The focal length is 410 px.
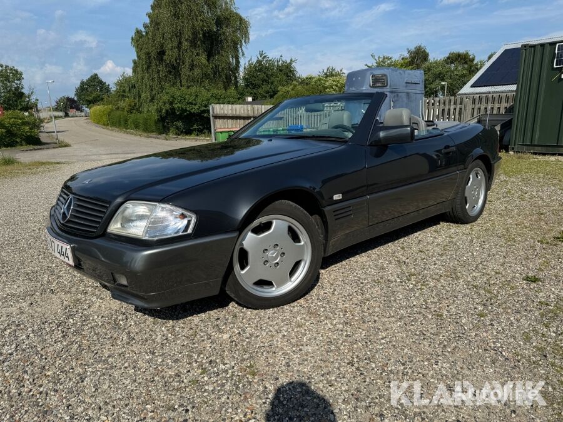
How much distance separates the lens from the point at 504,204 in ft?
18.0

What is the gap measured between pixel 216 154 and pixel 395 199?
4.99 feet

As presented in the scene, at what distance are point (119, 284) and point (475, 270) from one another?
8.90ft

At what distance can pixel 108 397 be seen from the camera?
6.48ft

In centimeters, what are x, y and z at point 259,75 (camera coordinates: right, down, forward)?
(-257, -1616, 4828)

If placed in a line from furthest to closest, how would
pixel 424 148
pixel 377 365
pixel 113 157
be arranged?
pixel 113 157
pixel 424 148
pixel 377 365

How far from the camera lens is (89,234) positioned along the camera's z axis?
2441 millimetres

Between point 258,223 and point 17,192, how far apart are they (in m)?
7.56

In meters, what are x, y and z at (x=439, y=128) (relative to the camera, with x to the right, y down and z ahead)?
(1.65, -0.86, 4.24)

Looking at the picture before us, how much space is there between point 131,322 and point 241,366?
928 mm

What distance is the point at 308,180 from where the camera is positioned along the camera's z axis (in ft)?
9.12

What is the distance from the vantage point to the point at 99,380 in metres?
2.11

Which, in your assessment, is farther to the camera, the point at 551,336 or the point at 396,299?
the point at 396,299

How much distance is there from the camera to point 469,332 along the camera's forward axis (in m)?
2.42

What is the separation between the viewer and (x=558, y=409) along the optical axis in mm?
1800

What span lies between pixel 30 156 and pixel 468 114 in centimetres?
1670

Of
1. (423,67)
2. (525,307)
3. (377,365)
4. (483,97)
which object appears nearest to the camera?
(377,365)

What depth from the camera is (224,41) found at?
27.0 m

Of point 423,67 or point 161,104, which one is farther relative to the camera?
point 423,67

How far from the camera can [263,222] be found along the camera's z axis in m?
2.62

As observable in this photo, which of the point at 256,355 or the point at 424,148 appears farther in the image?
the point at 424,148

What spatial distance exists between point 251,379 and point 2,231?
4.48 metres

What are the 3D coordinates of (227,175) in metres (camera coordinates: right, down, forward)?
(-0.33, -0.22, 2.51)
